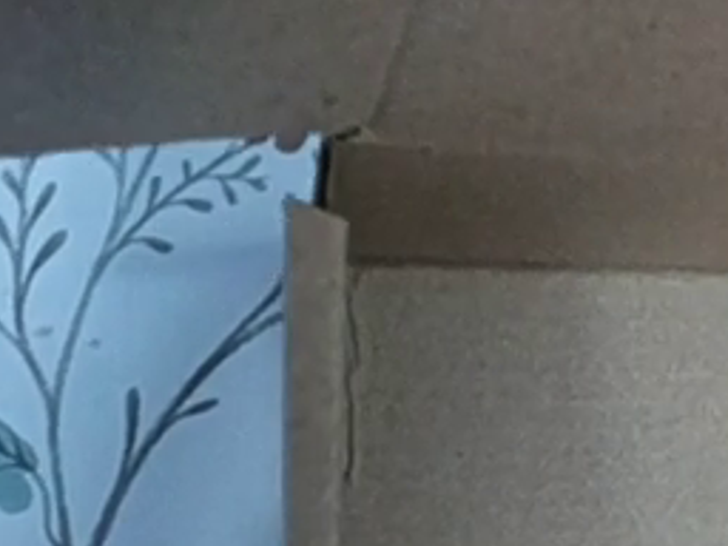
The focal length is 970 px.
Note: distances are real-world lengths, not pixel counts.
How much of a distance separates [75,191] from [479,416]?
0.07 metres

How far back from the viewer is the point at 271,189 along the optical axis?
134mm

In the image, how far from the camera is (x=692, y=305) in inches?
5.43

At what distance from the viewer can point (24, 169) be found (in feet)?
0.43

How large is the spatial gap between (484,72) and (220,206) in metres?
0.05

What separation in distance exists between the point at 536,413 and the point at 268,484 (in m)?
0.04

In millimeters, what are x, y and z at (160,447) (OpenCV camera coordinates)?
(-28, 24, 130)

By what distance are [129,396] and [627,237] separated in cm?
7.2

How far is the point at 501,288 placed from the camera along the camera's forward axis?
5.33 inches

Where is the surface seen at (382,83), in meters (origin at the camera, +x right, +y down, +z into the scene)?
(0.002, -0.020, 0.103)

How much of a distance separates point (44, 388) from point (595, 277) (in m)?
0.08

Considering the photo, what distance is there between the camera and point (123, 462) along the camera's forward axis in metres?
0.13

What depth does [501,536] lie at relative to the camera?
0.13 meters

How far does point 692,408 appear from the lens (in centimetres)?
13.6

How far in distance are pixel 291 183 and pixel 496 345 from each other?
0.120 ft

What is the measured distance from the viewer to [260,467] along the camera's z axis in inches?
5.17

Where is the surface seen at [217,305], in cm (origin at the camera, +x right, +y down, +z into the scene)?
(-2.0, 0.5, 13.2)

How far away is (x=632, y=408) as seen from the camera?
0.14 metres
